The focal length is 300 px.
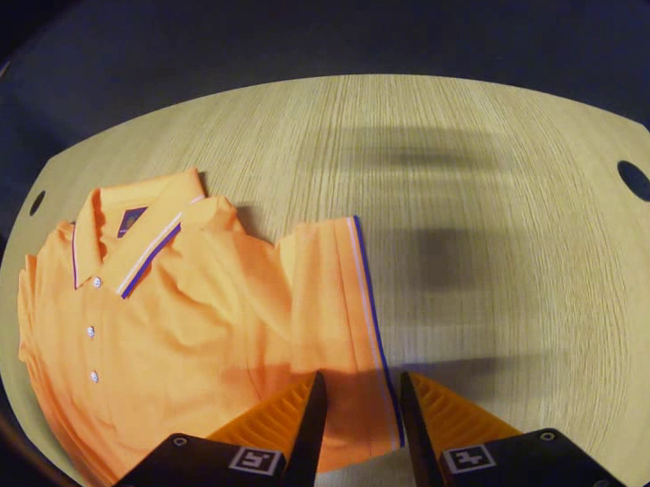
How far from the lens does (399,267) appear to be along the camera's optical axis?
0.167m

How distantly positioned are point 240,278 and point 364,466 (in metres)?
0.146

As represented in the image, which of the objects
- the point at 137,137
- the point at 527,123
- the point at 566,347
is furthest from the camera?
the point at 137,137

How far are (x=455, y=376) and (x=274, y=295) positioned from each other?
0.383ft

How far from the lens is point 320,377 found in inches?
5.28

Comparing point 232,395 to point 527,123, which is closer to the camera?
point 232,395

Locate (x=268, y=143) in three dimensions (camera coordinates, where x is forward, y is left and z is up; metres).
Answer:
(0.237, 0.051, 0.100)

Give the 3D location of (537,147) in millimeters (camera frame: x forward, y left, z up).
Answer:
(192, -184, 101)

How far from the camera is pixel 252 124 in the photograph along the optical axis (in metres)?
0.255

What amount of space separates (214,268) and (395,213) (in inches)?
4.81

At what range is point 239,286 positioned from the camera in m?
0.162

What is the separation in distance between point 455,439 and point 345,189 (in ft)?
0.586

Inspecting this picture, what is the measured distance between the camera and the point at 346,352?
14.5 centimetres

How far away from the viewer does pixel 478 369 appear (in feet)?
0.428

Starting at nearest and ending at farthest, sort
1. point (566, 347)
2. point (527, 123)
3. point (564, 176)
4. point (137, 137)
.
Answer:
point (566, 347), point (564, 176), point (527, 123), point (137, 137)

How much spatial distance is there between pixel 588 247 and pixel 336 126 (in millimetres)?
234

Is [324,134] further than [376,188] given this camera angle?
Yes

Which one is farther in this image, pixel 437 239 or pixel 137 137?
pixel 137 137

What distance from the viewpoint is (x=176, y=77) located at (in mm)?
273

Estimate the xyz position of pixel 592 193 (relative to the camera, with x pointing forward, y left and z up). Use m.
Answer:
(0.162, -0.224, 0.053)

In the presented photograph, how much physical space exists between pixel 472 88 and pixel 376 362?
0.313 meters

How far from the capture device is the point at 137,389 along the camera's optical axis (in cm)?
15.0

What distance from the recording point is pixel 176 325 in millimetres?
168
